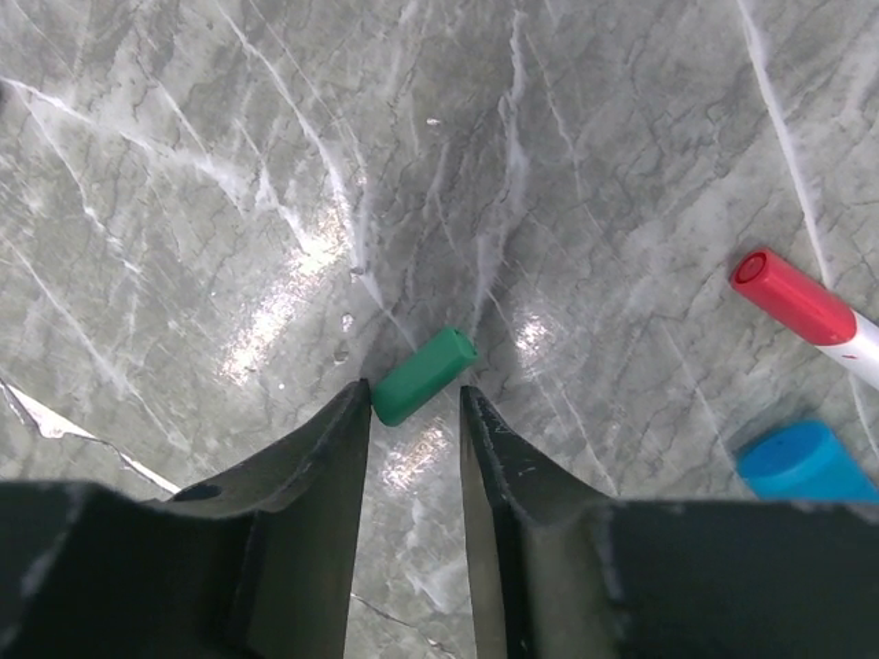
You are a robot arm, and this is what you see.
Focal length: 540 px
1. Would shifting the gripper slightly leftward, as seen by the camera, bring it nearer to the blue cap at [801, 460]? Format: JSON
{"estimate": "no"}
2. Would turning the camera left swing it toward or away from the blue cap at [801, 460]? Format: JSON
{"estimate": "away from"}
